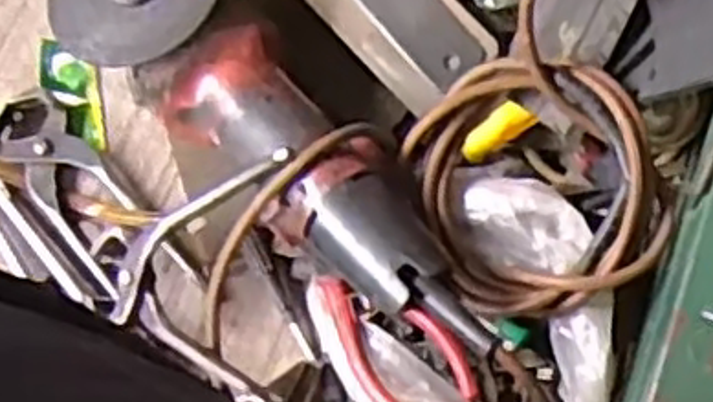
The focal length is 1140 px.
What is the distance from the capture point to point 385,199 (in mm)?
551

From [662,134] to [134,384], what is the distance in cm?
41.1

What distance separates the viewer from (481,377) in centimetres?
56.3

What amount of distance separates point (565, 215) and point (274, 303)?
0.560ft

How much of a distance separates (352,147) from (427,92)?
2.21 inches

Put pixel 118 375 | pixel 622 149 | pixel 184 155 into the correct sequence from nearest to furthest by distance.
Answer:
pixel 118 375, pixel 622 149, pixel 184 155

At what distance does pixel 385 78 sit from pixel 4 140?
211mm

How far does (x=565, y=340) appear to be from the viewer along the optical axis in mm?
547

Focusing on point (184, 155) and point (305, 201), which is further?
point (184, 155)

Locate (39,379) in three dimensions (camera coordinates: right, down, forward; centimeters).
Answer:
(-5.7, 3.3, 21.9)

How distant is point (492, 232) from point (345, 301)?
8.2 centimetres

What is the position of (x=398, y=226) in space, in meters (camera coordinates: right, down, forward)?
(0.020, 0.012, 0.540)

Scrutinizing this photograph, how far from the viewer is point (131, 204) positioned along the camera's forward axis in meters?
0.645

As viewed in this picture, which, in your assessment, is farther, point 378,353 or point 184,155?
point 184,155

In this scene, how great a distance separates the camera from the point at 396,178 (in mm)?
568

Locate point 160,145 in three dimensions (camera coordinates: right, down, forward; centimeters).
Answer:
(-10.9, -3.1, 66.4)

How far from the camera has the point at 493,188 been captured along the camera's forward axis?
57.2 cm

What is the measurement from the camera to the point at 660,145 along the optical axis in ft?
1.907

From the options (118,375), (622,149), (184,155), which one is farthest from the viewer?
(184,155)

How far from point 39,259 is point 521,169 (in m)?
0.263

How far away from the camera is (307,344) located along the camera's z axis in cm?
62.1

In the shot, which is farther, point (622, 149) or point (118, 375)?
point (622, 149)

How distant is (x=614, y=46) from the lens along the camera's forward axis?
555mm
